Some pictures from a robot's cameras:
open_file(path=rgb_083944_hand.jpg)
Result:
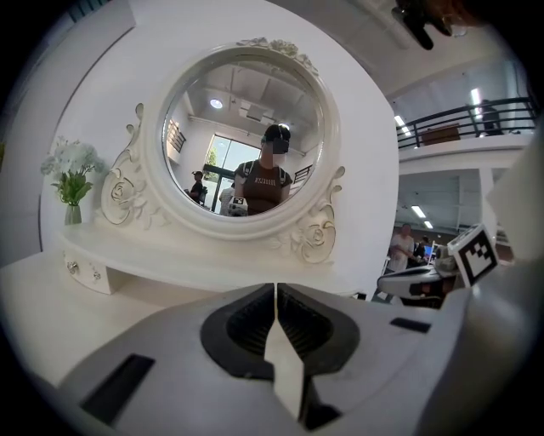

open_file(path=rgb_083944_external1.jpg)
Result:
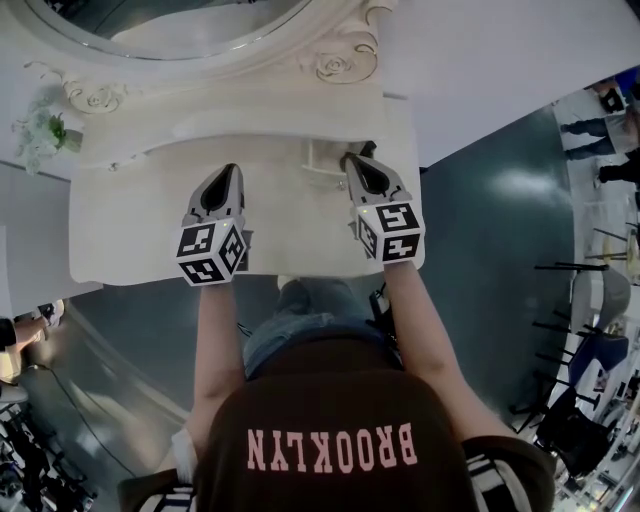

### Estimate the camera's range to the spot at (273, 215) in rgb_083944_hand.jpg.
29.8 cm

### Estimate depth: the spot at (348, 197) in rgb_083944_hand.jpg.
43.9 cm

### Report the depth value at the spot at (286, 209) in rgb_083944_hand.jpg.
30.6 cm

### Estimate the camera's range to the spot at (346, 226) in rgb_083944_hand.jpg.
45.2 cm

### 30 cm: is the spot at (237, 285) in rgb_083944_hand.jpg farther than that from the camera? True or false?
false

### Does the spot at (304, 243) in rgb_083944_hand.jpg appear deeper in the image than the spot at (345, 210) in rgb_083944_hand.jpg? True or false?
false

